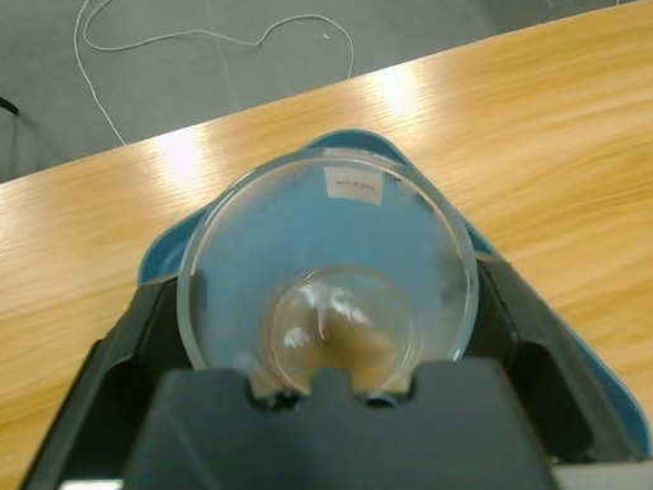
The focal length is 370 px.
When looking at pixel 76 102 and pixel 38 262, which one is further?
pixel 76 102

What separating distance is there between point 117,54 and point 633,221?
1.676m

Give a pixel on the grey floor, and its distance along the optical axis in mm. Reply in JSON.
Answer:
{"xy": [415, 4], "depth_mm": 1435}

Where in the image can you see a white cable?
(214, 34)

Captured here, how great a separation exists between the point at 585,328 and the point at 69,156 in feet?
4.795

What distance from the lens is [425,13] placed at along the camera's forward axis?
1409mm

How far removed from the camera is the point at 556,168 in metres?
0.230

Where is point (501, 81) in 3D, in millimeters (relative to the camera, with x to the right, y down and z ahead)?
(115, -107, 262)

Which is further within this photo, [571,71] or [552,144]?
[571,71]

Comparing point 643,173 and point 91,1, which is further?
point 91,1

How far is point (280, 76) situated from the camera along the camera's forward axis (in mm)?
1323

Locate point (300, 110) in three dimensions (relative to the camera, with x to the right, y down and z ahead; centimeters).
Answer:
(-1.7, -8.8, 26.0)

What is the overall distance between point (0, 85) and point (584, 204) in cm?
189.5

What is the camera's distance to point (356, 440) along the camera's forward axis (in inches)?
1.80

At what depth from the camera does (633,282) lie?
0.641 feet

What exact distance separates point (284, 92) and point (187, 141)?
1111 mm

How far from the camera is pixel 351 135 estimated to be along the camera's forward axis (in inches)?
9.15

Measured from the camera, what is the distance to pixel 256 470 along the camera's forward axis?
0.043m

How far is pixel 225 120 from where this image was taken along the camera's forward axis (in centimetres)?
26.3
